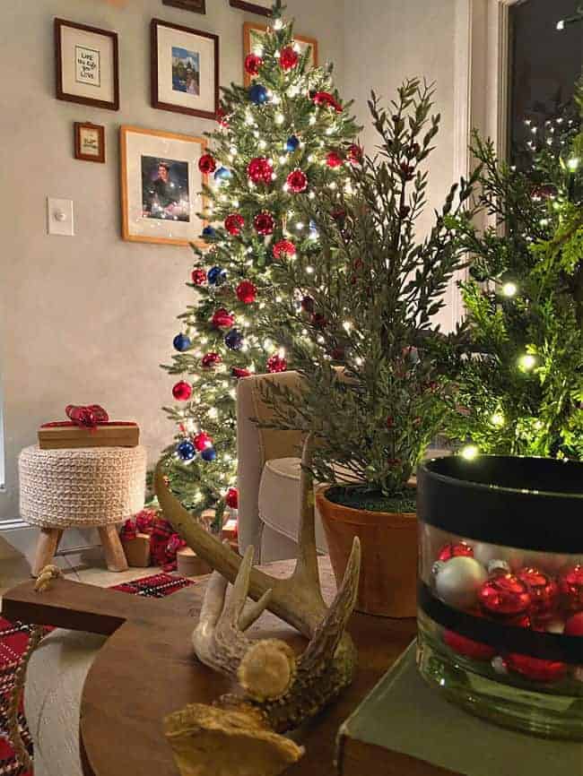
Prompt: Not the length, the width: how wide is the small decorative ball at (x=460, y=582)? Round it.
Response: 0.05 m

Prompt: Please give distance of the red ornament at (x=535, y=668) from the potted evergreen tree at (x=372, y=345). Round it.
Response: 0.45 m

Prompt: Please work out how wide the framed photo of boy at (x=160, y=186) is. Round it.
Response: 0.33 m

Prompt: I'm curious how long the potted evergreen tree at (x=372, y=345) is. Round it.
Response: 0.65 m

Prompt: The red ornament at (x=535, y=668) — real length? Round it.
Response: 0.05 m

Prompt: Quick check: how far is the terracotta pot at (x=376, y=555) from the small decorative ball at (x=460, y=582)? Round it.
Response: 0.31 m

